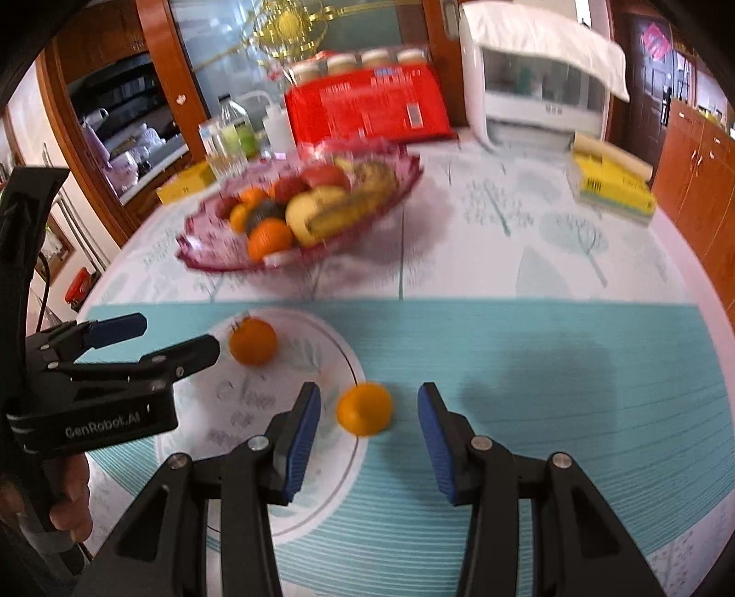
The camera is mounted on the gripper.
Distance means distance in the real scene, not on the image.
Going straight from point <359, 361> to point <392, 404> covers 0.043 m.
Point <272, 373> lies at roughly 0.213 m from the camera.
For point <359, 361> versus point <492, 266>, closer to the camera is point <359, 361>.
From the viewpoint of this photo, point <514, 96> is 0.291 m away.
Point <394, 297> lies at roughly 0.239 m from the camera.
